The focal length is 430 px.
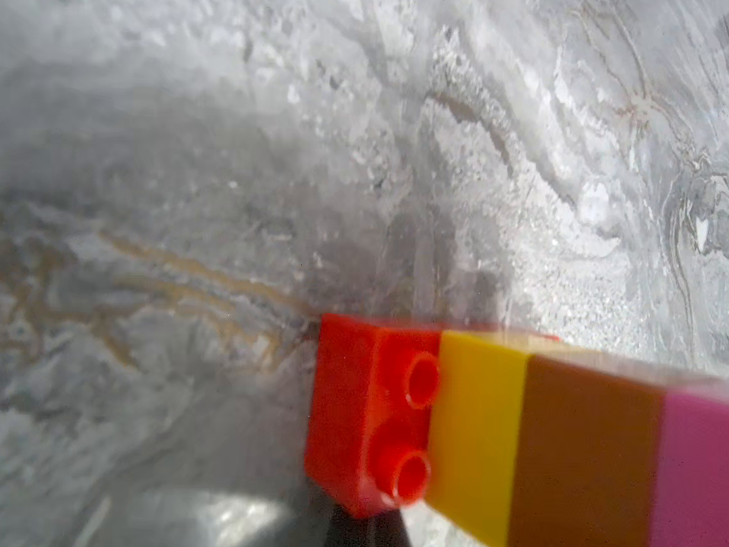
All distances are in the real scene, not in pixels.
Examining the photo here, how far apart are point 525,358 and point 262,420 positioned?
0.161 feet

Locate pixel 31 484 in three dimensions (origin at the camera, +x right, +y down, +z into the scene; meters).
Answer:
(-0.047, 0.028, 0.062)

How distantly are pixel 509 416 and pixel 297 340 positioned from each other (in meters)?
0.041

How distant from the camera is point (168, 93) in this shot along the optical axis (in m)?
0.069

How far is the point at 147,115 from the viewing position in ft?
0.220

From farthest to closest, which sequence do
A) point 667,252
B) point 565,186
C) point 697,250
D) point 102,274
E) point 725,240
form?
1. point 725,240
2. point 697,250
3. point 667,252
4. point 565,186
5. point 102,274

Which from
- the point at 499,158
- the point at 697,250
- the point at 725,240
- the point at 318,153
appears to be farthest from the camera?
the point at 725,240

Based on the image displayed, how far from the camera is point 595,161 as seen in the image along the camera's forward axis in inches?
6.15

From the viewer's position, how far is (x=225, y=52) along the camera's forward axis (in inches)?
2.90

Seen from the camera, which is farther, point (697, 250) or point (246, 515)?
point (697, 250)

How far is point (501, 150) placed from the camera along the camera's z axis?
121 mm

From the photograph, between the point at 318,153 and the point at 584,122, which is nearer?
the point at 318,153

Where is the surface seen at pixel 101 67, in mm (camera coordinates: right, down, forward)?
(-38, -28, 63)

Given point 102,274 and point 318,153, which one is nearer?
point 102,274

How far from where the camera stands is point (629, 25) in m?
0.167

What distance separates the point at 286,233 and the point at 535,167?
8.8 centimetres

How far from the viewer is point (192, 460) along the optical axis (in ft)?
0.245

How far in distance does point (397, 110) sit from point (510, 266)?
5.7 cm

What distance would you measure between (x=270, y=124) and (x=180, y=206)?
22mm

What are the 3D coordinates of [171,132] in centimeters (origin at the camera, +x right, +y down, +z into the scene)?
(-3.1, -2.1, 6.9)

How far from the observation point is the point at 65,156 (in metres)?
0.061

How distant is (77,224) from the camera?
63 millimetres

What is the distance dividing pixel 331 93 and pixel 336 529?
0.079 meters
